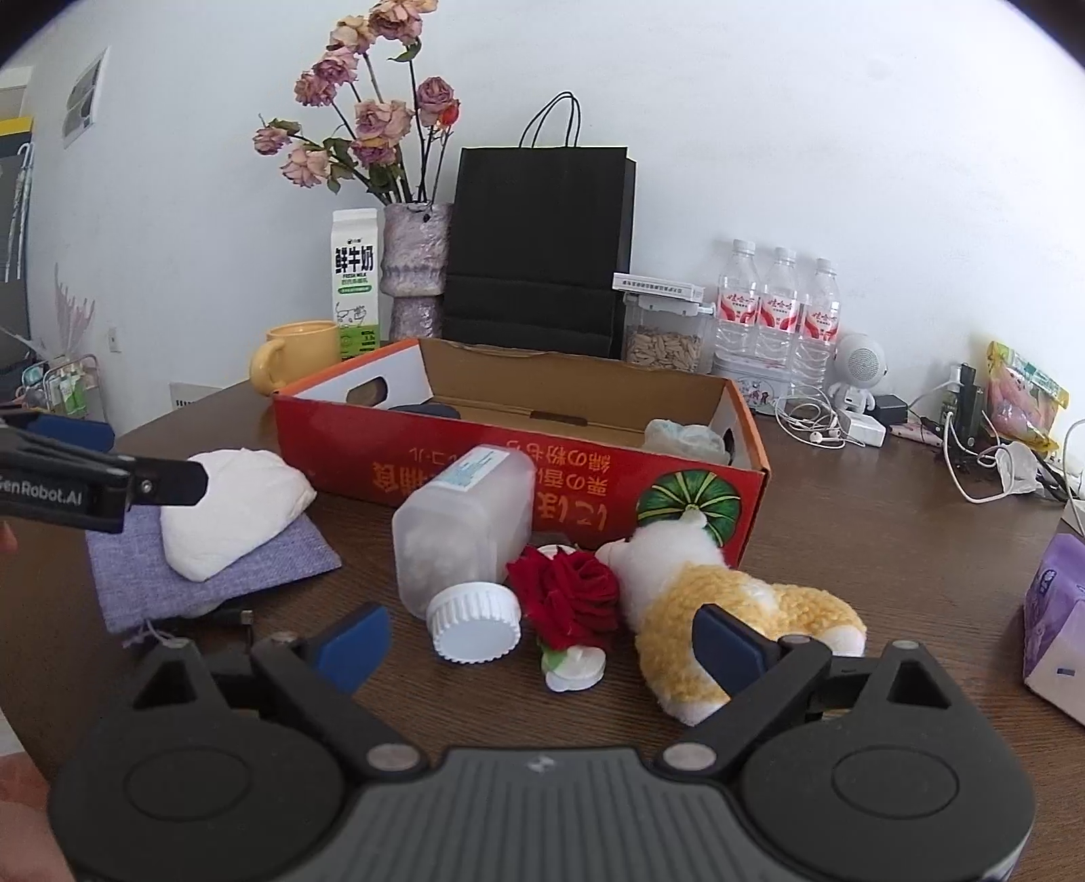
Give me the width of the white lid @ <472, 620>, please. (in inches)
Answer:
1.5 inches
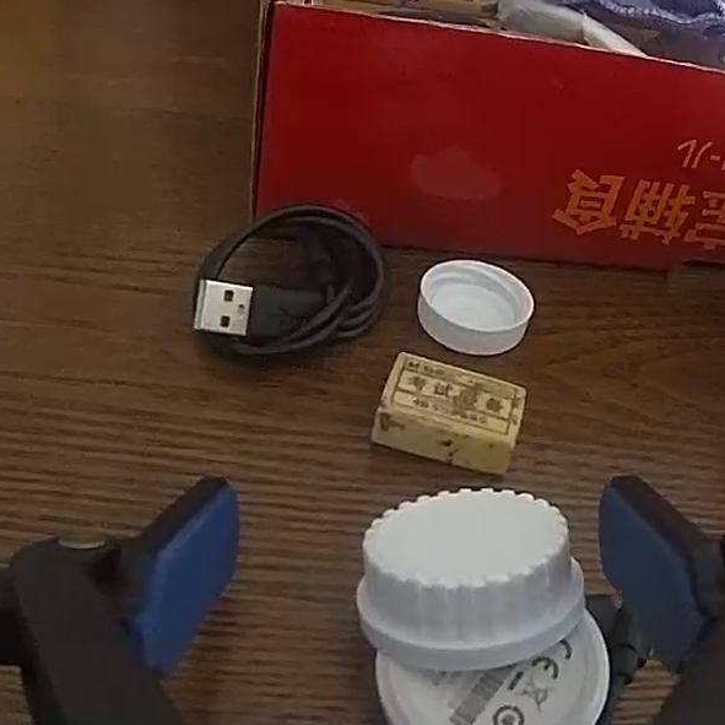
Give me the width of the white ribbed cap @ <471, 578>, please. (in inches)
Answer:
1.4 inches
